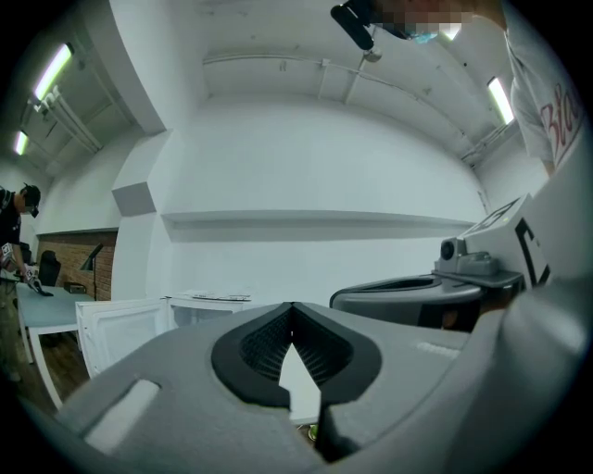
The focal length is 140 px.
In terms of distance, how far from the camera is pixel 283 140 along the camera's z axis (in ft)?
3.219

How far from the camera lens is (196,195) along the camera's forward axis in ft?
2.495

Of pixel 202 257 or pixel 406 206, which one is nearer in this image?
pixel 202 257

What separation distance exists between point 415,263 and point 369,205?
729 mm

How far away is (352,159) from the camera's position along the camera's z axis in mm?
1023

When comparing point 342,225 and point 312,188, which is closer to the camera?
point 312,188

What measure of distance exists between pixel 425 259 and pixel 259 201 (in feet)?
5.054

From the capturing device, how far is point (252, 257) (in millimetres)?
865

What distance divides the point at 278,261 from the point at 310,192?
49.2 cm

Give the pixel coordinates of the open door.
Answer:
(120, 331)

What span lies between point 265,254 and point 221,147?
874mm

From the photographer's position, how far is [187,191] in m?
0.761

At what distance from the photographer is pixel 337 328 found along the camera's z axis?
2.87 inches

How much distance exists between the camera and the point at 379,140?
120.0 centimetres

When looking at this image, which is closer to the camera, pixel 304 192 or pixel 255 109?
pixel 304 192

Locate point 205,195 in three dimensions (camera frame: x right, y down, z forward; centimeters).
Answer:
(-56.7, -25.1, 76.7)

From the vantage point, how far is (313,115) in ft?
3.787

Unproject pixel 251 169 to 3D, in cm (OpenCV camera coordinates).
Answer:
(-29.7, -44.2, 86.1)
